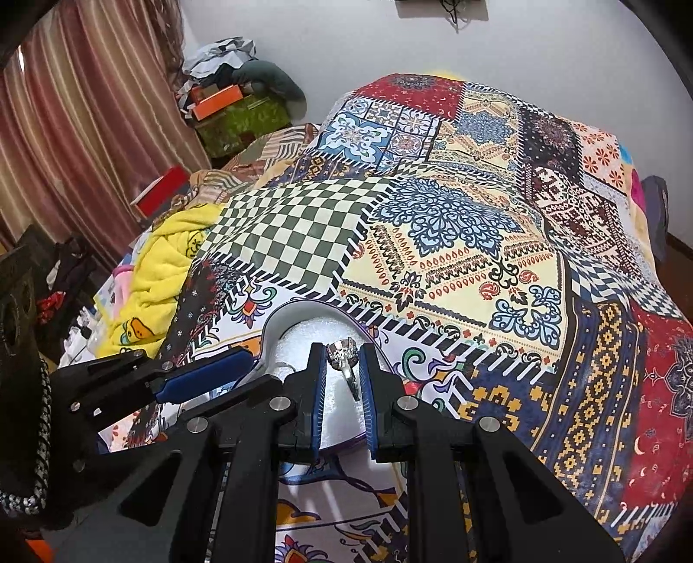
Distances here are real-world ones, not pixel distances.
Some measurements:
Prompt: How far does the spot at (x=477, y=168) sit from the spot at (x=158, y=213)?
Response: Somewhere around 1095 millimetres.

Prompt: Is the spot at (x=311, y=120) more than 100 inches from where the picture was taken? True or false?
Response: false

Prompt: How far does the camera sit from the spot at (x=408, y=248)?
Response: Looks like 194 millimetres.

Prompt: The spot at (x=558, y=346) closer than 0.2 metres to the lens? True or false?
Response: true

